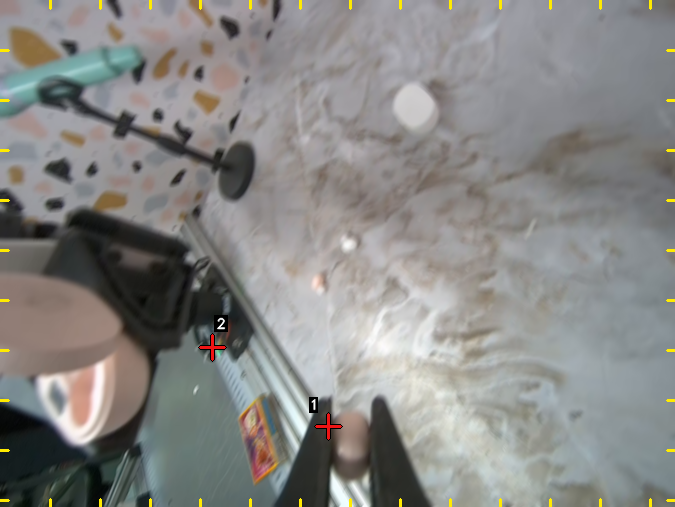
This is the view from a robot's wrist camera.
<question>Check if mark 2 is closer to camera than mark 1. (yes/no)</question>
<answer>no</answer>
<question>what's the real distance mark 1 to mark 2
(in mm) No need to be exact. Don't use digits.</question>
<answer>five hundred sixty-six millimetres</answer>
